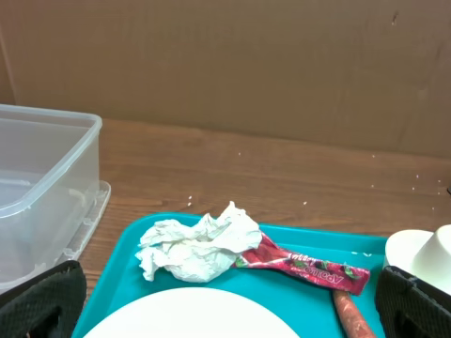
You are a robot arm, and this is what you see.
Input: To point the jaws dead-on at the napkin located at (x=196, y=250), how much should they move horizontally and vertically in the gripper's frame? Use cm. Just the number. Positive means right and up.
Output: -3.2, -11.4
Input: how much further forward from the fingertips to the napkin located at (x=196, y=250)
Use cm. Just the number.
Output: 14.4
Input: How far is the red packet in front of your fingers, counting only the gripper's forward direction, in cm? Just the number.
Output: 14.2
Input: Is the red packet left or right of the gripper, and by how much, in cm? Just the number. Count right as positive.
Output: 9.4
